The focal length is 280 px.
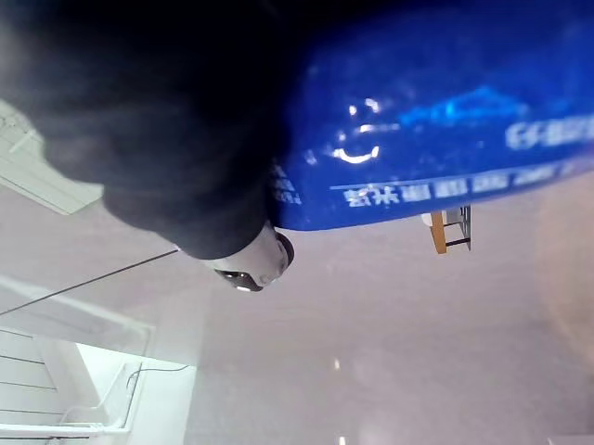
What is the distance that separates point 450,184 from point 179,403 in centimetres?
124.1

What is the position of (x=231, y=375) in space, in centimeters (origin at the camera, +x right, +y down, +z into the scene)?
(-21.7, 53.1, 104.9)

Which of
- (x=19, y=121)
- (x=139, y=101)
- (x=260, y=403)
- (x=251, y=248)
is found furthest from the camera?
(x=260, y=403)

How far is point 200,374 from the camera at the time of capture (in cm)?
106.2

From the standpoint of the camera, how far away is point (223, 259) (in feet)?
0.29

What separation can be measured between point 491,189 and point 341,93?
41 millimetres

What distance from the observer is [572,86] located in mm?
50

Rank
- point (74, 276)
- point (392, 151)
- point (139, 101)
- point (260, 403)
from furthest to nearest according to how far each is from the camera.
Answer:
point (260, 403)
point (74, 276)
point (392, 151)
point (139, 101)

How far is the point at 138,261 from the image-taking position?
46.2 cm

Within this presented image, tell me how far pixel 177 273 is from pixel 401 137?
19.21 inches

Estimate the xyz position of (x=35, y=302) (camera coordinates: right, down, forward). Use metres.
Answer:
(-0.537, 0.147, 0.588)

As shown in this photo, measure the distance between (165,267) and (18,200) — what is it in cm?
20.7

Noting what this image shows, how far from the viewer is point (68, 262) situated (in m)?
0.47

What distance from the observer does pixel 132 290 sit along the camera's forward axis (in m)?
0.54

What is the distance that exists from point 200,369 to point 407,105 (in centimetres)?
118.9

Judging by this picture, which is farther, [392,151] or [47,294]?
[47,294]

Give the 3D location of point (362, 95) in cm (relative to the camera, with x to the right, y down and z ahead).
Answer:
(1.6, -3.0, 6.1)

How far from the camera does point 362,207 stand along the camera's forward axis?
0.247 ft

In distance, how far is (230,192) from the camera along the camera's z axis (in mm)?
67

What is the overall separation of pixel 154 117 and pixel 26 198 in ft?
1.40

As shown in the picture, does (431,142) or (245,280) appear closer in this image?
(431,142)

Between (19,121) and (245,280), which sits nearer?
(245,280)

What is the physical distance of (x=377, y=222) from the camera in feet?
0.26
